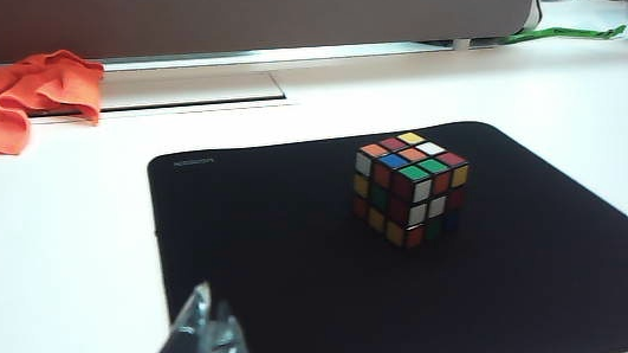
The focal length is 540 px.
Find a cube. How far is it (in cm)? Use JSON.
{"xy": [410, 180], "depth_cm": 36.0}
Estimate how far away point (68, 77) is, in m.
0.623
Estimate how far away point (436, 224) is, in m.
0.387
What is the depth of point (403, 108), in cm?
61.7
